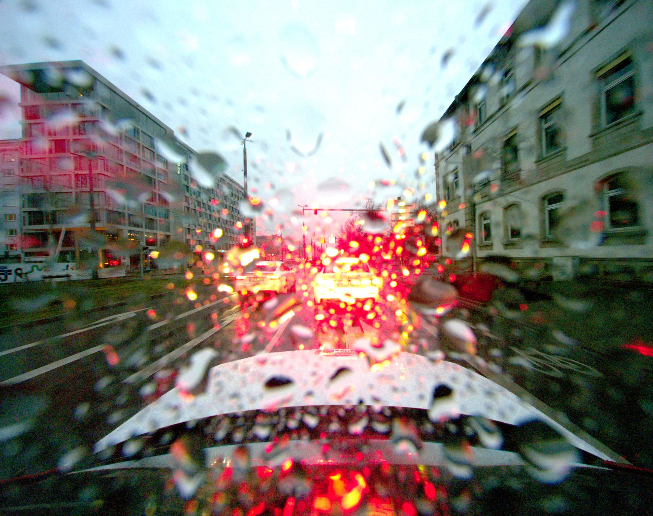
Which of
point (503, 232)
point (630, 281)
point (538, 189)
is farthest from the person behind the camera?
point (503, 232)

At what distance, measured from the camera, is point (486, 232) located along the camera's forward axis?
16.0 metres

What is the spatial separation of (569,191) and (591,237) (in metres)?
2.06

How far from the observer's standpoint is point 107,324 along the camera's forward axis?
19.2 feet

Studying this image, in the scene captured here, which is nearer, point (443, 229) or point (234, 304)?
point (234, 304)

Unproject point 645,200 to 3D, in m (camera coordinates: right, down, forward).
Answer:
(9.61, -1.69, 7.46)

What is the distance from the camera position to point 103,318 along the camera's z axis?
636 cm

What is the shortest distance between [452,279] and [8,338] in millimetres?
12443

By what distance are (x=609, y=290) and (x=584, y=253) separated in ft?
8.02

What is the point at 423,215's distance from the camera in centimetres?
1921

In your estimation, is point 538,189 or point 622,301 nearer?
point 622,301

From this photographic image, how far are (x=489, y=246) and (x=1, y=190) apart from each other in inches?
3261

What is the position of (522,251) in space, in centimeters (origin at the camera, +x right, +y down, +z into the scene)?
(980, -28, 1249)

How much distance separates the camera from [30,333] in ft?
17.9

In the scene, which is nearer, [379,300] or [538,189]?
[379,300]

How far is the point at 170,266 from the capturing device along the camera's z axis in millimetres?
60368

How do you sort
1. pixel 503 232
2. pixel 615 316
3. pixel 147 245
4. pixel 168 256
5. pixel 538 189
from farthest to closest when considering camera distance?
1. pixel 168 256
2. pixel 147 245
3. pixel 503 232
4. pixel 538 189
5. pixel 615 316

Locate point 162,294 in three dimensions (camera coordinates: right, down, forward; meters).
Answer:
(-7.01, 1.56, 10.13)

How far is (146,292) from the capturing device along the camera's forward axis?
37.4 feet

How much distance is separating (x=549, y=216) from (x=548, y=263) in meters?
2.14

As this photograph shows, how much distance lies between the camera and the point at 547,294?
7696 millimetres

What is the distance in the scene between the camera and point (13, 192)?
4813 cm

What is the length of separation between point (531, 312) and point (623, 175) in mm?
6808
